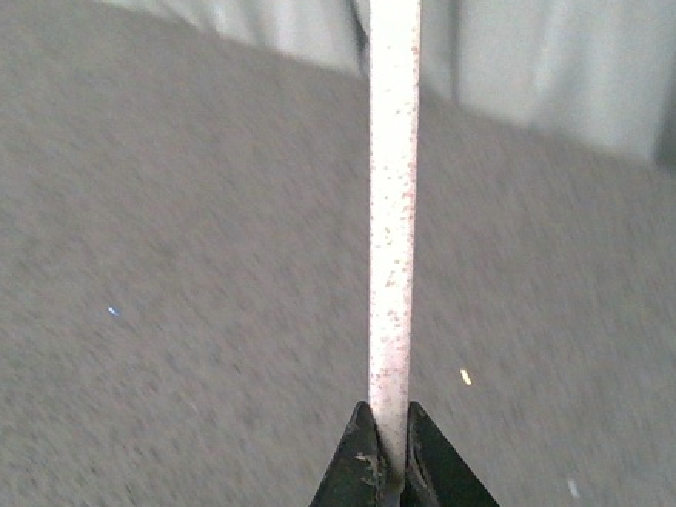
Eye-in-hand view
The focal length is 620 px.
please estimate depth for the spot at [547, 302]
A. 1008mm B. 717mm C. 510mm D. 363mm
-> D
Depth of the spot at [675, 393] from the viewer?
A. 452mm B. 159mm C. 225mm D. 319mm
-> D
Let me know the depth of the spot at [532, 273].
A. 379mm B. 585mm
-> A
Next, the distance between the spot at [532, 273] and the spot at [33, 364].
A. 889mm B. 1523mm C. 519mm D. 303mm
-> D
